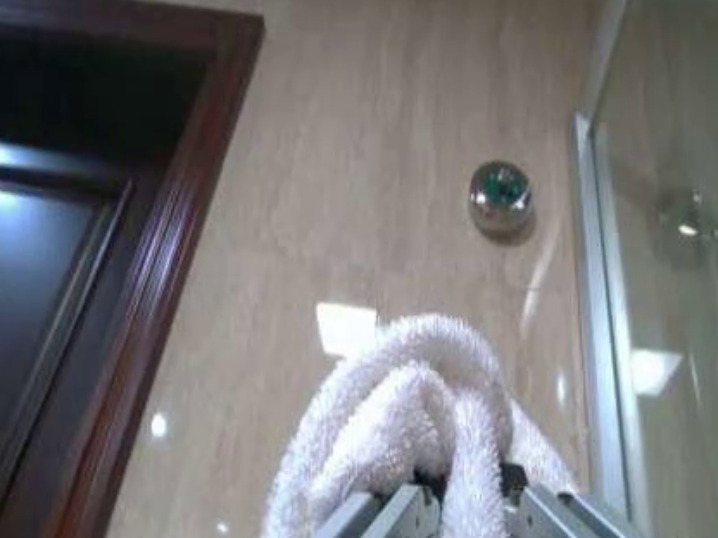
**Question:** Give me the depth of pixel (37, 361).
A. 0.231 m
B. 0.835 m
C. 0.439 m
**Answer:** B

**Question:** Report the depth value at pixel (152, 7).
A. 0.565 m
B. 1.035 m
**Answer:** B

**Question:** Is pixel (473, 7) located more distant from the camera compared to pixel (459, 362)?
A. No
B. Yes
**Answer:** B

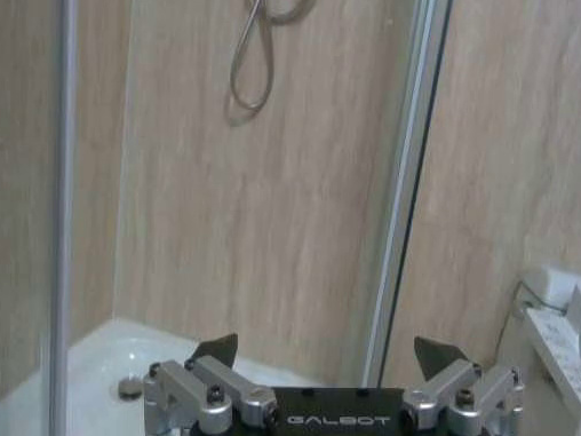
**Question:** Give me the depth of pixel (524, 190).
A. 0.523 m
B. 1.990 m
C. 1.021 m
**Answer:** C

**Question:** Report the depth value at pixel (456, 298).
A. 4.573 m
B. 2.212 m
C. 1.070 m
D. 0.518 m
**Answer:** C

**Question:** Is pixel (263, 37) located more distant from the camera compared to pixel (57, 82)?
A. No
B. Yes
**Answer:** B

